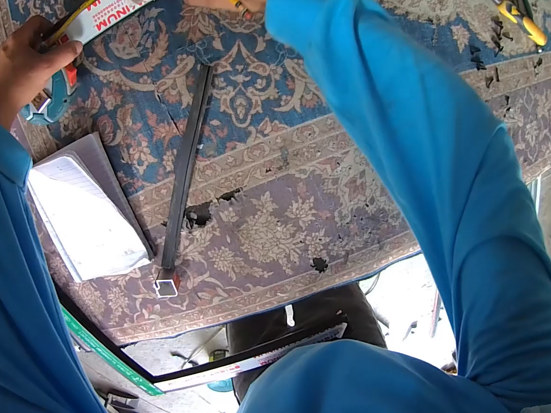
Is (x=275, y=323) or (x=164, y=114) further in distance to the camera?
(x=275, y=323)

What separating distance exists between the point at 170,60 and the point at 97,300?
15.47 inches

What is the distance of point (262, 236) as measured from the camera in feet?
1.284

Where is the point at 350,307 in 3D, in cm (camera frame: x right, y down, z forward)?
(14.5, 19.7, 52.9)

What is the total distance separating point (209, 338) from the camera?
1477mm

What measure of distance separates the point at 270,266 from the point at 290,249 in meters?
0.039

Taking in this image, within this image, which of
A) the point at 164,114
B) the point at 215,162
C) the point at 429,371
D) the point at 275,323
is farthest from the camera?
the point at 275,323

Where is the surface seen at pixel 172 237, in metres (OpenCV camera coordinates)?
(-0.135, 0.041, 0.365)

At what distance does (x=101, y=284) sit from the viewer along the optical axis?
15.60 inches

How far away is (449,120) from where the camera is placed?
0.593ft

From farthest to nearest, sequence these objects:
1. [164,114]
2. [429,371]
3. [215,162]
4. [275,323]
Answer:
[275,323]
[215,162]
[164,114]
[429,371]

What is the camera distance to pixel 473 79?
1.074 ft

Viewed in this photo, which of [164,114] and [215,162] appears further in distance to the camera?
[215,162]

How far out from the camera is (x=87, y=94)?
0.287m

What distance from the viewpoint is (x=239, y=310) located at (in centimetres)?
43.9

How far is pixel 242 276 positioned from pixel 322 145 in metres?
0.215

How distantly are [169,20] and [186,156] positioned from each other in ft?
0.549

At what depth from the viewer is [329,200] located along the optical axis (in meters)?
0.380

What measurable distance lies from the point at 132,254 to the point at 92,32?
0.957 feet

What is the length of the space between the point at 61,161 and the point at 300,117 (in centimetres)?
28.8

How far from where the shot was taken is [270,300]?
436 millimetres

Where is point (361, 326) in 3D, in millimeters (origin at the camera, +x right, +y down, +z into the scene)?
(166, 229, 509)
